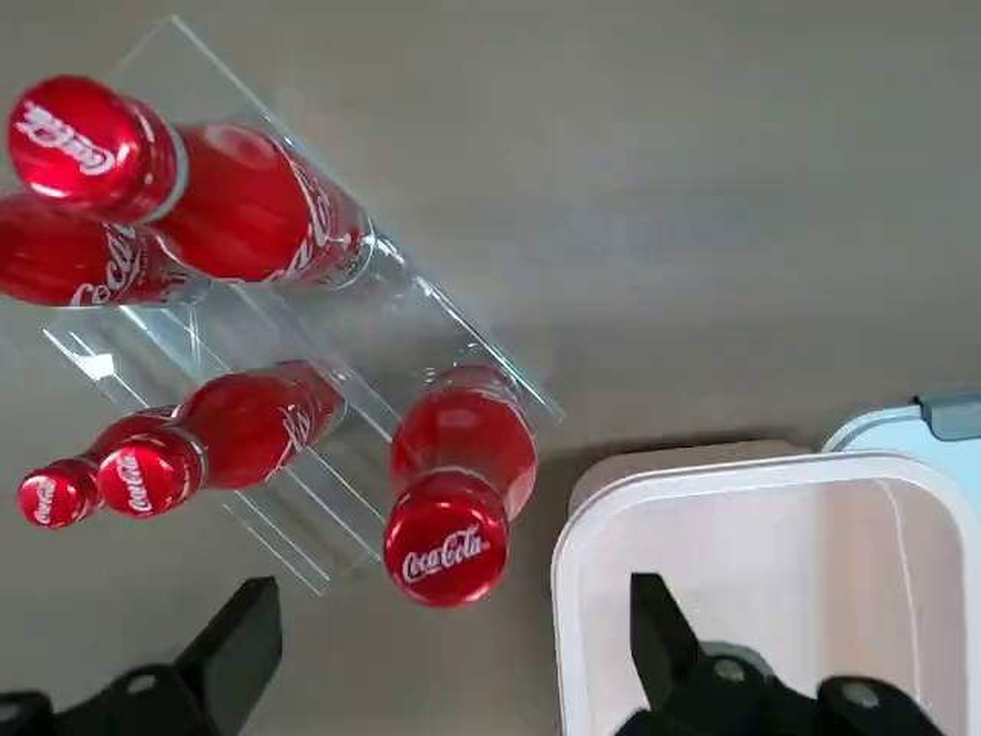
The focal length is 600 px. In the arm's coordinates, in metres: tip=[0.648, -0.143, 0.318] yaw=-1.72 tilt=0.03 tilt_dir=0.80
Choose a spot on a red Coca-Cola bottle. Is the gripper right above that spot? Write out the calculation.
Red Coca-Cola bottle: pixel (242, 425)
Spot straight below the gripper: (459, 578)
Error right in the picture ≈ -0.097 m
Error up in the picture ≈ 0.023 m
Picture right, in the arm's axes = (cos(yaw), sin(yaw)) = (cos(-1.72), sin(-1.72)) = (-0.149, -0.989)
Picture up, in the arm's axes = (-sin(yaw), cos(yaw)) = (0.989, -0.149)
Move = error right × picture right + error up × picture up = -0.097 × (-0.149, -0.989) + 0.023 × (0.989, -0.149) = (0.037, 0.093) m
Target = tip + move = (0.648, -0.143) + (0.037, 0.093) = (0.685, -0.050) m
Distance to move = √(0.037² + 0.093²) = 0.100 m
Lined up (within 0.02 m)? 0.100 ≥ 0.02, so no
